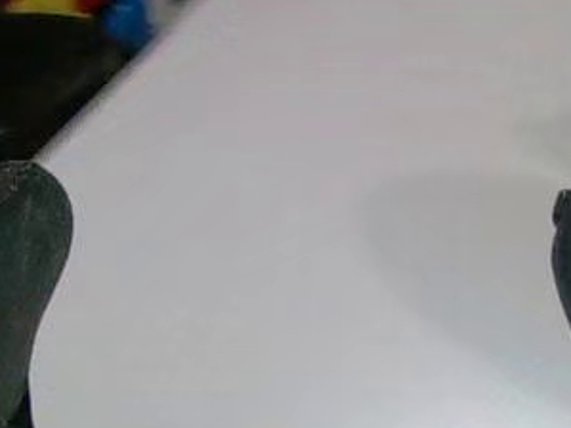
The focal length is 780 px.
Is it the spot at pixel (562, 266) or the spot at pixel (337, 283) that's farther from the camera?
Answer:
the spot at pixel (337, 283)
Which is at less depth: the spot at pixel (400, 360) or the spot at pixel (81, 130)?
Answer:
the spot at pixel (400, 360)
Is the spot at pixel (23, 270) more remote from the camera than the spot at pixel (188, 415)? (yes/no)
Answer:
no
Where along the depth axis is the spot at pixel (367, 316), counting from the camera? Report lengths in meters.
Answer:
about 0.333 m
